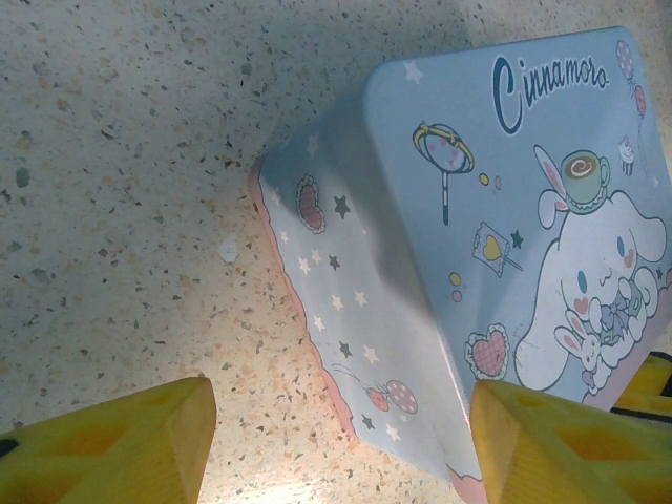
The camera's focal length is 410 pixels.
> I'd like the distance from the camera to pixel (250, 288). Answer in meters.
0.151 meters.
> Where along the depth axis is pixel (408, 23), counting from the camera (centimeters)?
21.1 centimeters.
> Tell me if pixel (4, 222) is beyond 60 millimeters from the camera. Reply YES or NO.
YES.
